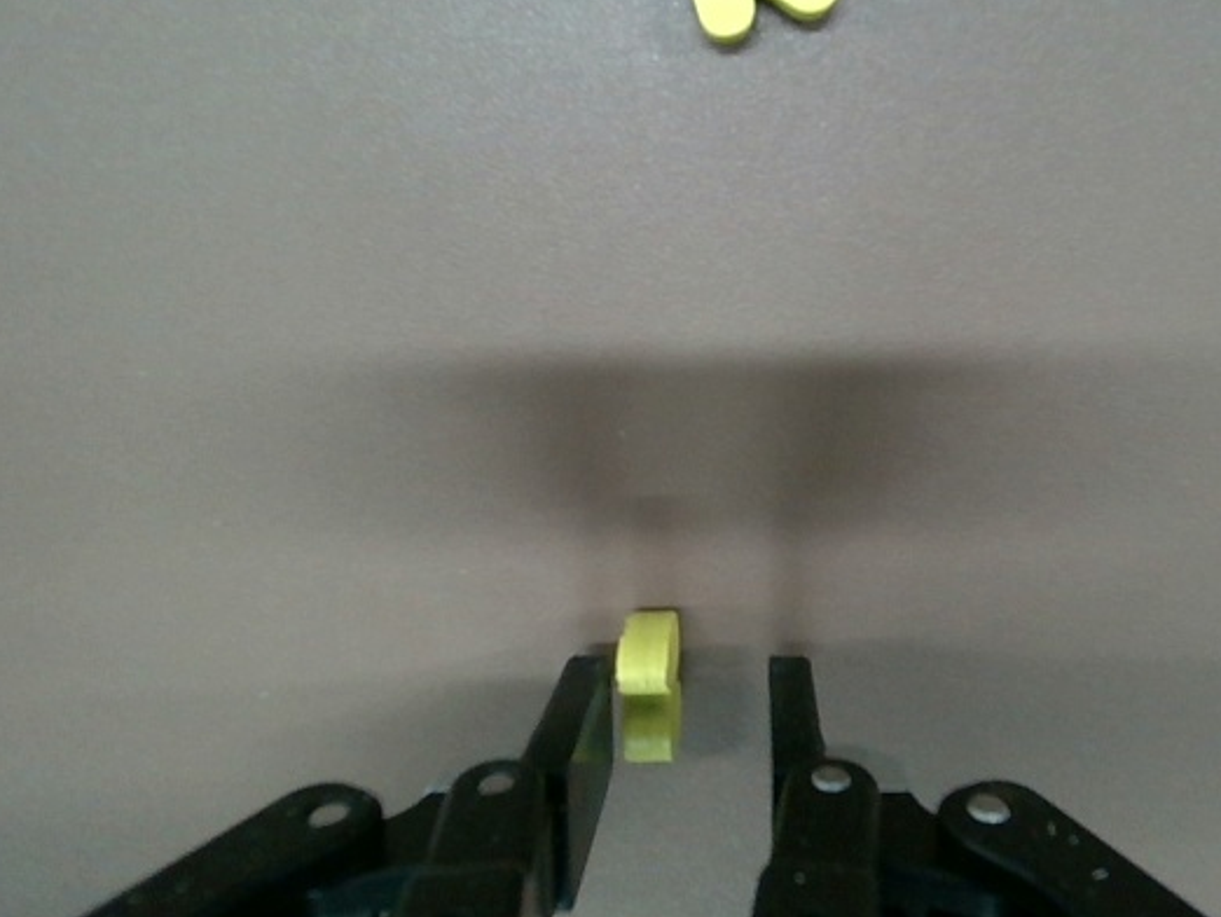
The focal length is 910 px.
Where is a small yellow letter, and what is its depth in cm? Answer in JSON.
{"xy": [651, 658], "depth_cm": 15.2}
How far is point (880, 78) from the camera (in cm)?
14.6
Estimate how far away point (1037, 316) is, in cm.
15.4
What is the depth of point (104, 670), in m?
0.162
